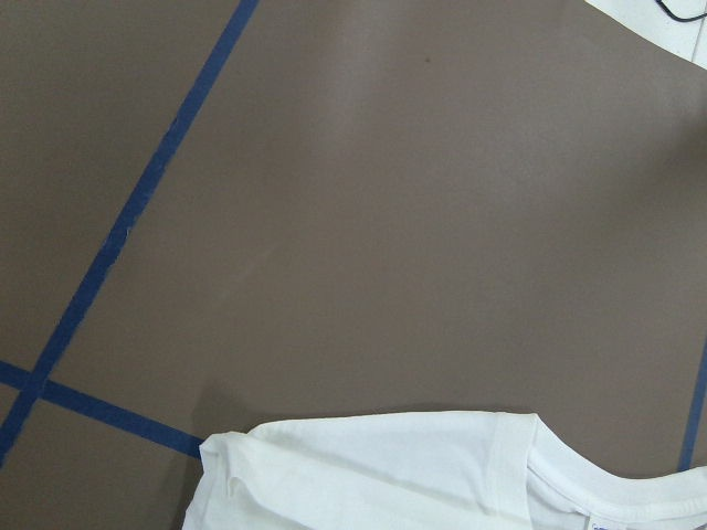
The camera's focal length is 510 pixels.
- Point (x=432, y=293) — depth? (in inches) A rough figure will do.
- 13 in
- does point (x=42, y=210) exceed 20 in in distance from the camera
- no
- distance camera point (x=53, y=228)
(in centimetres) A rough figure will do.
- 28 cm
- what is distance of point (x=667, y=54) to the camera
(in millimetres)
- 413 mm
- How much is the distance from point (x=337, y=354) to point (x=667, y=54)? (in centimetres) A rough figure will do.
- 36 cm
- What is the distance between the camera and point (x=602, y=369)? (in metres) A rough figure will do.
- 0.35 m
